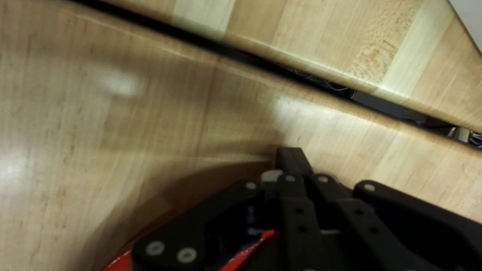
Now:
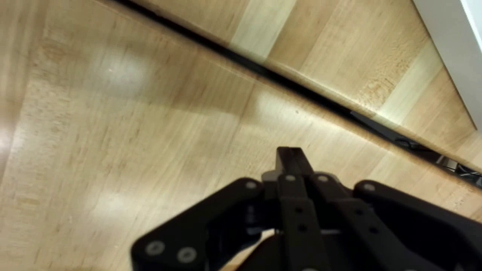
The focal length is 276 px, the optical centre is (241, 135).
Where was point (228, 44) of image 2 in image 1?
[171, 19]
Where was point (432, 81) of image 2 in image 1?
[443, 37]
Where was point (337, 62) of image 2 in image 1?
[319, 26]
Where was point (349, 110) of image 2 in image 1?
[343, 86]
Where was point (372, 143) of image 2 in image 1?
[377, 124]
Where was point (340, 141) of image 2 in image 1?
[338, 127]
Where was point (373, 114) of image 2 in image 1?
[374, 88]
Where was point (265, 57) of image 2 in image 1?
[223, 30]
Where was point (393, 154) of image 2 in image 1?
[405, 135]
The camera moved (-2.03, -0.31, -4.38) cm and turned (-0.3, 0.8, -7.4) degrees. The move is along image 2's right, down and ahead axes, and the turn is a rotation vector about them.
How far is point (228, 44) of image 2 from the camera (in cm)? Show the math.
In image 1: (171, 19)
Lens distortion: small
Corrected for the turn = (171, 19) rotated by (0.3, -0.8, 7.4) degrees = (182, 9)
Disparity in x = 182 - 228 = -46 px
Pixels from centre = 182 - 241 = -59 px
Depth = (focal length * move right - pixels from centre * move ahead) / disparity = (276 * (-2.03) - (-59) * (-4.38)) / (-46) = (-560.28 - 258.42) / (-46) = -818.7 / (-46) = 17.8 cm
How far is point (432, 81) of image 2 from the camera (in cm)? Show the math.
In image 1: (443, 37)
Lens distortion: small
Corrected for the turn = (443, 37) rotated by (0.3, -0.8, 7.4) degrees = (448, 63)
Disparity in y = 63 - 81 = -18 px
Pixels from centre = 63 - 135 = -72 px
Depth = (focal length * move down - pixels from centre * move ahead) / disparity = (276 * (-0.31) - (-72) * (-4.38)) / (-18) = (-85.56 - 315.36) / (-18) = -400.92 / (-18) = 22.3 cm
